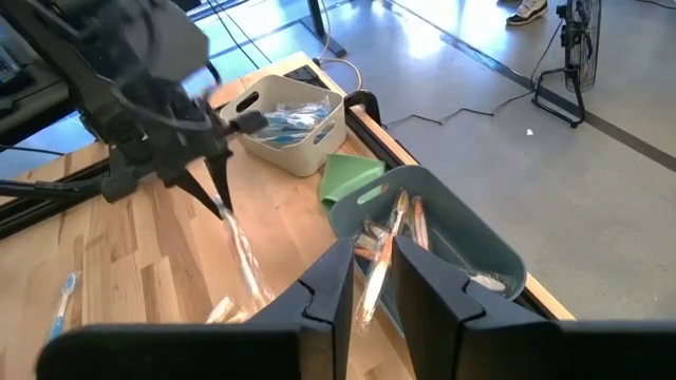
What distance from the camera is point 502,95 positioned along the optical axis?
1.881 meters

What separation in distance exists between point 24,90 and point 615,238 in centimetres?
188.3

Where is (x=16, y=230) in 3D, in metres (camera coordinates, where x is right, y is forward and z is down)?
(-0.590, 0.607, 0.073)

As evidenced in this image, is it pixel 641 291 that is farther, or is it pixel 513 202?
pixel 513 202

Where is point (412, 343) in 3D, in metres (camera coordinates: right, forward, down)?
(0.017, 0.084, 0.038)

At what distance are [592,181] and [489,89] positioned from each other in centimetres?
76.3

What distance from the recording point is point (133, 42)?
0.257m

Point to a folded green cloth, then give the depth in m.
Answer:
[349,173], 0.539 m

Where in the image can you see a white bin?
(285,120)

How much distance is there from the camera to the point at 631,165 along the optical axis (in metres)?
1.454

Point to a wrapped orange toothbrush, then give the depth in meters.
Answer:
(372,284), 0.372 meters

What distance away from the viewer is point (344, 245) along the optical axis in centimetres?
9.7

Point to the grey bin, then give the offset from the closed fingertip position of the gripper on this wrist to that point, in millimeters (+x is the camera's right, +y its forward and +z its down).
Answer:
(496,259), offset (152, 253, 55)

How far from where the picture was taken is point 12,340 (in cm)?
47.0

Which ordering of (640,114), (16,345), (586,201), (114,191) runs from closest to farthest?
(114,191)
(16,345)
(586,201)
(640,114)

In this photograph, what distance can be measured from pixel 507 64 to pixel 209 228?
208.7cm

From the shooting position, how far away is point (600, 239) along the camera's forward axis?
127.5cm

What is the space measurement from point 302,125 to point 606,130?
1.683 meters

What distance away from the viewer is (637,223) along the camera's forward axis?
1.291m

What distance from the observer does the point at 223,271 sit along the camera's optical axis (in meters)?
0.482

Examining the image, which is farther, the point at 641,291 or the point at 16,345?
the point at 641,291
